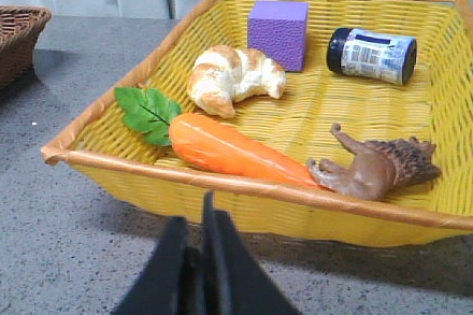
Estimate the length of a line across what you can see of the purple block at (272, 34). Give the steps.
True size ≈ 6.0 cm
Edge pixels: (249, 33), (305, 36)
Apparent size = √((305 - 249)² + (36 - 33)²) = 56 px
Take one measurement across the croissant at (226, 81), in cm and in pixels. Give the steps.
True size ≈ 9.5 cm
Edge pixels: (190, 77), (284, 88)
Apparent size = √((284 - 190)² + (88 - 77)²) = 95 px
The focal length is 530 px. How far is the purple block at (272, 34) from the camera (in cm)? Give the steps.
Distance = focal length × true size / apparent size = 530 × 6.0 / 56 = 56.8 cm
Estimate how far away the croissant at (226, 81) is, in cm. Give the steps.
Distance = focal length × true size / apparent size = 530 × 9.5 / 95 = 53.0 cm
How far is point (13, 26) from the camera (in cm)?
67.7
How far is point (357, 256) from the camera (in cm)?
35.1
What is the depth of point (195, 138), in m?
0.41
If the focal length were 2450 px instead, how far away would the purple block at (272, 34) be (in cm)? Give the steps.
Distance = focal length × true size / apparent size = 2450 × 6.0 / 56 = 262.5 cm
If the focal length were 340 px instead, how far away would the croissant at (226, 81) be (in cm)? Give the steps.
Distance = focal length × true size / apparent size = 340 × 9.5 / 95 = 34.0 cm
